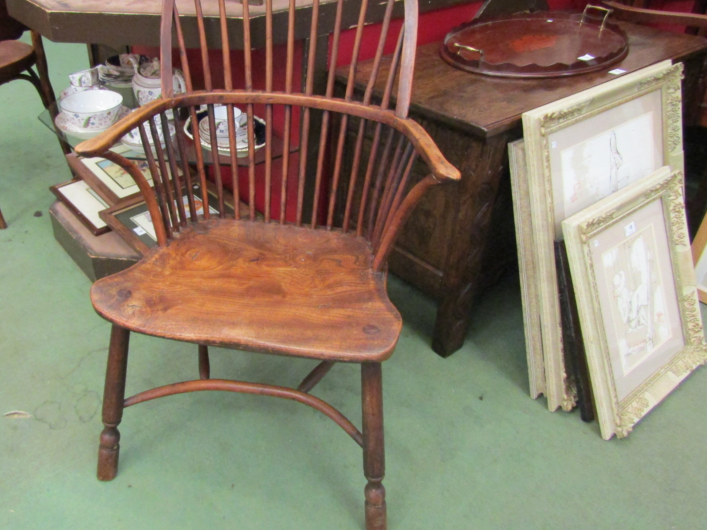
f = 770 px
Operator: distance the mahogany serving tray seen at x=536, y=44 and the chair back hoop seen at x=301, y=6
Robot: 0.59 m.
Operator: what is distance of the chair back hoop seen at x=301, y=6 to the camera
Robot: 1.62 m.
